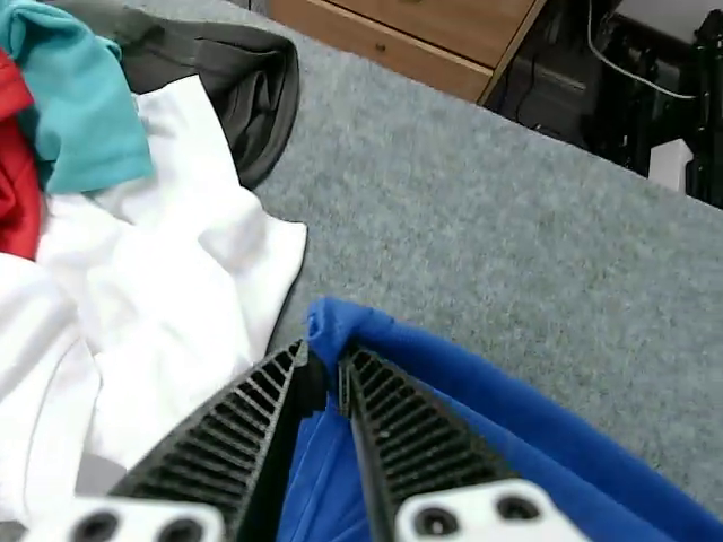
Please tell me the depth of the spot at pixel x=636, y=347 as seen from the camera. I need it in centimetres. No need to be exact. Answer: about 31 cm
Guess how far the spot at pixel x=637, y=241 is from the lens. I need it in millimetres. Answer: about 339 mm
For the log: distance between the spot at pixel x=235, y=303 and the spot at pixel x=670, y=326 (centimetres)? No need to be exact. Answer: about 26 cm
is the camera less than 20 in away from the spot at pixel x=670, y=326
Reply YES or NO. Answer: YES
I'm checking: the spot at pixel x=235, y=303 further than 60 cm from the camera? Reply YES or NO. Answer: NO
